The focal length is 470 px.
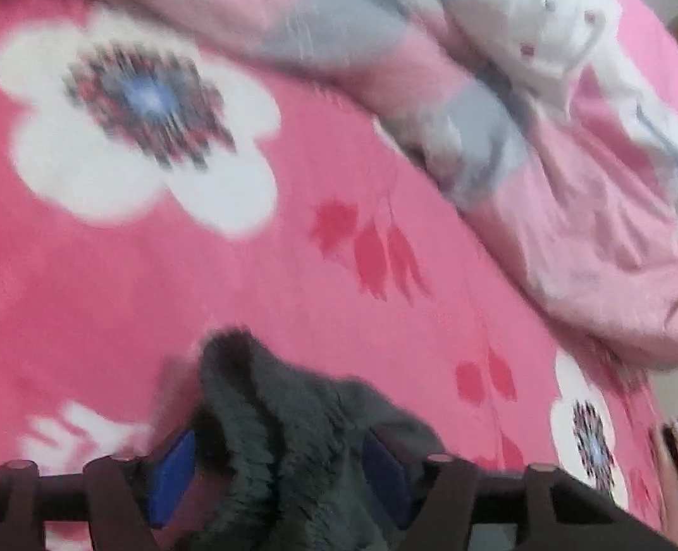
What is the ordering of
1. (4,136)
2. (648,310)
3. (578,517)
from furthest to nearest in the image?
(648,310) → (4,136) → (578,517)

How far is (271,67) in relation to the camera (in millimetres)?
430

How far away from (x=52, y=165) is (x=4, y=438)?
150 millimetres

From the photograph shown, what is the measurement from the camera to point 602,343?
0.692 m

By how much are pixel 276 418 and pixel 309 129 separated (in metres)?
0.317

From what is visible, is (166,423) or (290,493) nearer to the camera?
(290,493)

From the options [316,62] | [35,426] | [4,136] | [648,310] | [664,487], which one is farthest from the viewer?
[664,487]

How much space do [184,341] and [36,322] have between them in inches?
2.82

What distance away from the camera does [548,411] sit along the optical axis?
18.16 inches

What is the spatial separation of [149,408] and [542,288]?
0.483m

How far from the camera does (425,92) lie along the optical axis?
0.535 m

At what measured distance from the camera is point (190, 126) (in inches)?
12.20

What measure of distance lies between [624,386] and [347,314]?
68.1cm

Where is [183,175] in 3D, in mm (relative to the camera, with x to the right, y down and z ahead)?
(-95, -64, 279)

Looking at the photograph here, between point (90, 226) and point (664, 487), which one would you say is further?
point (664, 487)

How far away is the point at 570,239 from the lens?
0.576m

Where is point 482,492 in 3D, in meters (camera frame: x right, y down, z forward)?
(0.031, 0.044, 0.088)

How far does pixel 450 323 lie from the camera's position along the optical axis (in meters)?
0.404

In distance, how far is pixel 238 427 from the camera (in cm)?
15.8

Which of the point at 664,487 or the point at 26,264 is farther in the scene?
the point at 664,487

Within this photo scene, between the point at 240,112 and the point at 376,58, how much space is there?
209 millimetres

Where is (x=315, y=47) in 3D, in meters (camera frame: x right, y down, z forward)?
(-0.017, -0.229, 0.433)

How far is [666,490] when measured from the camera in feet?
2.138
